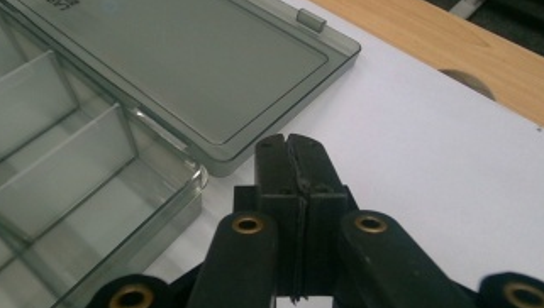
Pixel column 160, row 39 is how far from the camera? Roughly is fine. Pixel column 160, row 39 sits about 9 inches away.
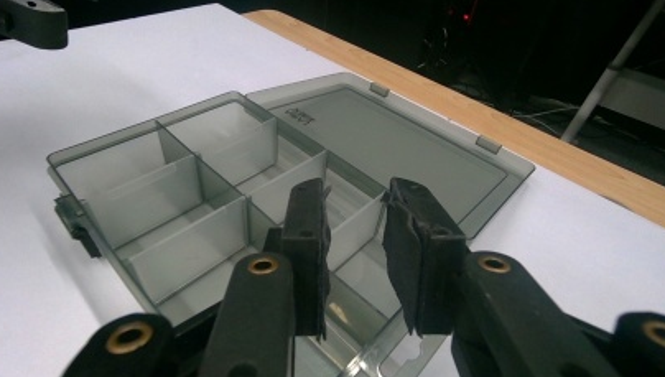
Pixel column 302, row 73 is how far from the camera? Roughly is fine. Pixel column 302, row 73 sits about 15 inches away.
